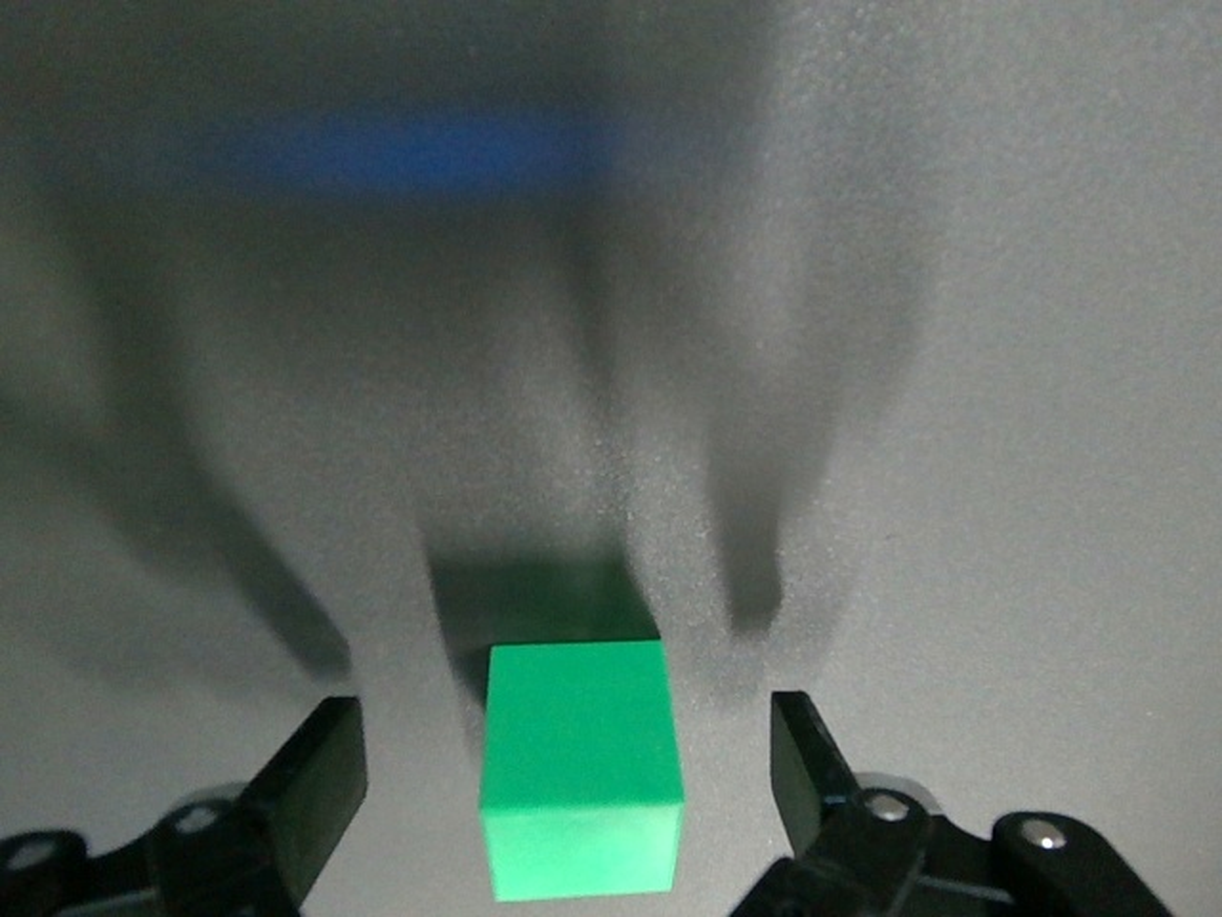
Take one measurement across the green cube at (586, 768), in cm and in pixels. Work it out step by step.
Real span ≈ 3.4 cm
Opposite edges: (483, 775), (678, 762)
Apparent span = sqrt((678 - 483)^2 + (775 - 762)^2) = 195 px
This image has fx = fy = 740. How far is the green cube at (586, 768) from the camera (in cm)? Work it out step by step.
Depth = focal length * real span / apparent span = 740 * 3.4 / 195 = 12.9 cm
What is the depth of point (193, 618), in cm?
13.7
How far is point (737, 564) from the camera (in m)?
0.138
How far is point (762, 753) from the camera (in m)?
0.178
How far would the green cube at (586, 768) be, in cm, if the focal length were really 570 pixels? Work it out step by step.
Depth = focal length * real span / apparent span = 570 * 3.4 / 195 = 9.9 cm
